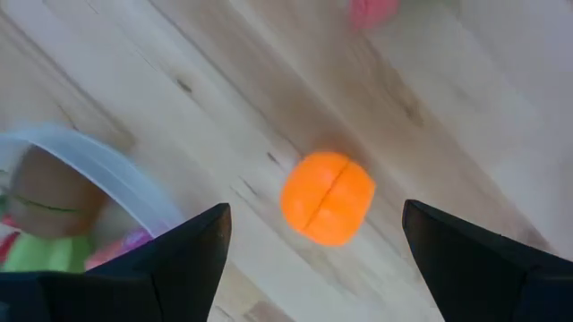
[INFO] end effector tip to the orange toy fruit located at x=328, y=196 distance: 0.04 meters
